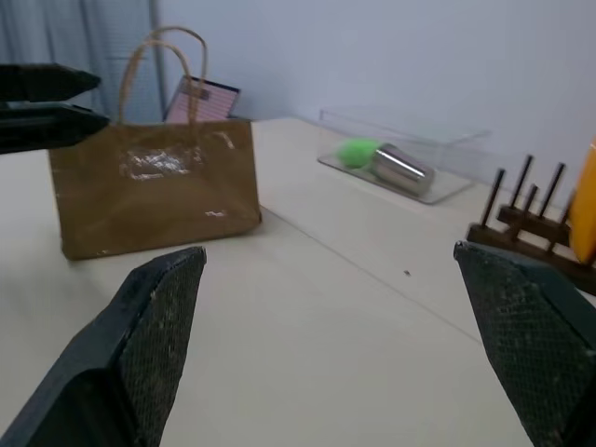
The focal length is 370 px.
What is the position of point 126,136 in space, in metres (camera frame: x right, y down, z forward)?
(-0.168, -0.087, 0.366)

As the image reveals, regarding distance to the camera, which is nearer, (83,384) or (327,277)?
(83,384)

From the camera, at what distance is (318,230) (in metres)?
0.45

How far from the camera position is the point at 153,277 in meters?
0.07

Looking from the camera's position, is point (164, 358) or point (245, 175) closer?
point (164, 358)

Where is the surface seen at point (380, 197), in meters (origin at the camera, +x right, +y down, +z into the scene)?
(0.128, -0.038, 0.547)

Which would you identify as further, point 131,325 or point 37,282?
point 37,282

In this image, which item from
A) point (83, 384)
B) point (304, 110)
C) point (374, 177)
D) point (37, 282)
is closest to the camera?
point (83, 384)

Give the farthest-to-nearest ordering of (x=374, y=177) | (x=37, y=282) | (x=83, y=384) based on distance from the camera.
1. (x=374, y=177)
2. (x=37, y=282)
3. (x=83, y=384)

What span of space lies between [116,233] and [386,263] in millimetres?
283

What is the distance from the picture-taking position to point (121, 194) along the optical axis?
36.9 cm

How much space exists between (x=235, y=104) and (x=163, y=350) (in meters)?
1.08

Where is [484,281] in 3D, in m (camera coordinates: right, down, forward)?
(0.045, 0.014, 0.087)

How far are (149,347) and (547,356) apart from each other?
72mm

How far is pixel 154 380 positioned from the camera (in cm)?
6.8

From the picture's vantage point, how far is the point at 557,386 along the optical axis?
0.06 m

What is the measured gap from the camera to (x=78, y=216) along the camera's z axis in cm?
35.6

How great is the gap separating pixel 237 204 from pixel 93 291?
0.17 metres

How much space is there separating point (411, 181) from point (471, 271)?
474 millimetres

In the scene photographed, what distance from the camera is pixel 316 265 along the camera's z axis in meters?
0.38

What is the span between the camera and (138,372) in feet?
0.21

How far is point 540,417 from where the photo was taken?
2.68 inches
